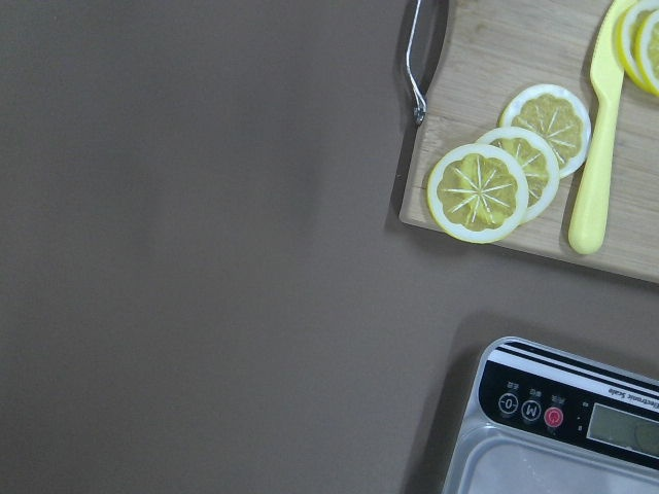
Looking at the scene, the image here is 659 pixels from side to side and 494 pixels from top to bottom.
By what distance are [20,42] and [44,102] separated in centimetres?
3.8

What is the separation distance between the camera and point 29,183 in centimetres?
27.2

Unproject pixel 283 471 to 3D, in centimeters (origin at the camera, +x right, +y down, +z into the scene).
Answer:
(-2.7, 13.1, 28.3)

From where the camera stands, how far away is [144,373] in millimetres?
276

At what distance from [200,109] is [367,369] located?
0.185 metres

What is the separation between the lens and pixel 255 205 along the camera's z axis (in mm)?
287

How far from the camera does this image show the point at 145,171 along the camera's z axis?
0.919ft

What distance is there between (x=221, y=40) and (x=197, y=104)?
0.042 m

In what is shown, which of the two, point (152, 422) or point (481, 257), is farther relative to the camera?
point (481, 257)

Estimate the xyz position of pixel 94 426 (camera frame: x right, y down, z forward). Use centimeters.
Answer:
(-13.4, 10.1, 27.2)

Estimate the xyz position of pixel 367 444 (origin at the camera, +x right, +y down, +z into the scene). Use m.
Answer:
(0.022, 0.117, 0.289)

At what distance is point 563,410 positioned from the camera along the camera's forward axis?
0.921 ft

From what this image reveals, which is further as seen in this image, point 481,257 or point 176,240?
point 481,257

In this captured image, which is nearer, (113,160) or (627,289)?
(113,160)

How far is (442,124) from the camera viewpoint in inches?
11.18

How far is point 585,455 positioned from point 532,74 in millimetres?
227

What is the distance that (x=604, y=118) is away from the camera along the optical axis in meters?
0.289

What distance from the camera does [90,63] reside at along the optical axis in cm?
27.8

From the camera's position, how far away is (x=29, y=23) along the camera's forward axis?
0.275m

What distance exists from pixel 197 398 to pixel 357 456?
0.333 feet

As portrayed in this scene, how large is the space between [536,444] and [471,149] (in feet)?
0.558
